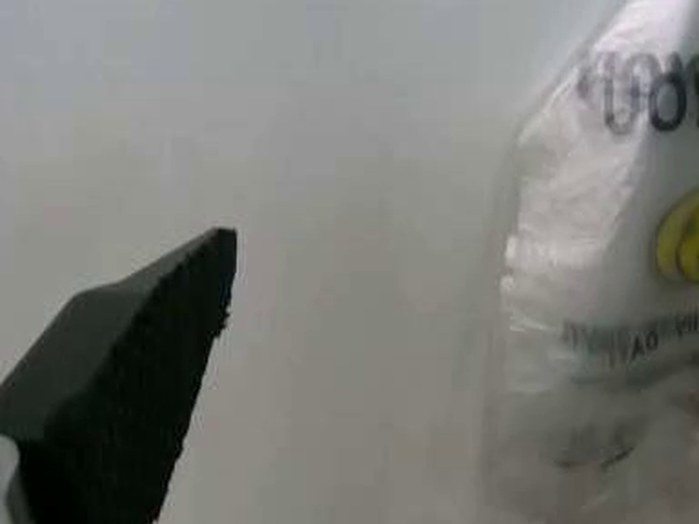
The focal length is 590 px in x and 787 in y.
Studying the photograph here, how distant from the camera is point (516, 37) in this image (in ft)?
1.372

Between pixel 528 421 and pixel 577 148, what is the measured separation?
15.5 cm

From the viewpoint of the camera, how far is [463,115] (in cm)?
43.6

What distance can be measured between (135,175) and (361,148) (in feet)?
0.565

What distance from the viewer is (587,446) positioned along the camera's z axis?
424mm

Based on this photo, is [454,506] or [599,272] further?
[454,506]

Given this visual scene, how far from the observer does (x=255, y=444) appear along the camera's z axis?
0.518 metres

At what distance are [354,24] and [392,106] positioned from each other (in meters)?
0.052

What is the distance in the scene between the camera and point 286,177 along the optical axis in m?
0.458

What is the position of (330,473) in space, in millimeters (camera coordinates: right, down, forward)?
(-15, 139, 521)

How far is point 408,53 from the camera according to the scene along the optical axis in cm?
42.8

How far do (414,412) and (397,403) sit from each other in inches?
0.61

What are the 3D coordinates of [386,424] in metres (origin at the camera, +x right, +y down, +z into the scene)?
(0.033, 0.104, 0.505)

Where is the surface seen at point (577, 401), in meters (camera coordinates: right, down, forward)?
(0.168, 0.077, 0.417)

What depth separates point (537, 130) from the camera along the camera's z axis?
1.373ft

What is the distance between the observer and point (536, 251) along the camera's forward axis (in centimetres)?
42.0

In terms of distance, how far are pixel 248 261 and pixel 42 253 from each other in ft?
0.524

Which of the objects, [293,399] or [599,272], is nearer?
[599,272]

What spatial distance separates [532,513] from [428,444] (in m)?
0.102

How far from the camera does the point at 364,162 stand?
17.73 inches
